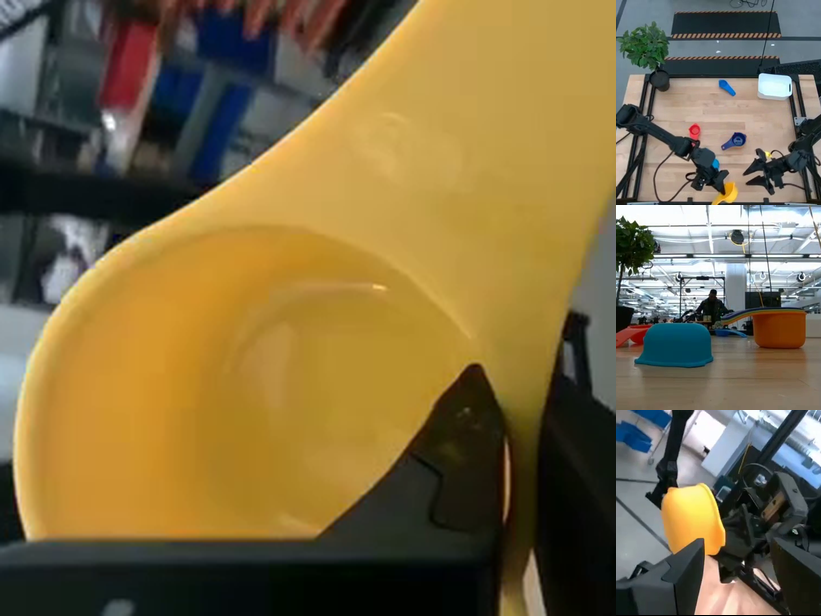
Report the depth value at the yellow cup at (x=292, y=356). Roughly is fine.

It's 126 mm away.

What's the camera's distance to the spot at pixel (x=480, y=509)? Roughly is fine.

63 mm or so.

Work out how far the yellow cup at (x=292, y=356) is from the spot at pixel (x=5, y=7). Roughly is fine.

About 327 mm apart.

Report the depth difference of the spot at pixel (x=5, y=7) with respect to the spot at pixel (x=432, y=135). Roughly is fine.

Estimated 278 mm.

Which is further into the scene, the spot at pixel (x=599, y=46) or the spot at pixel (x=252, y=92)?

The spot at pixel (x=252, y=92) is more distant.

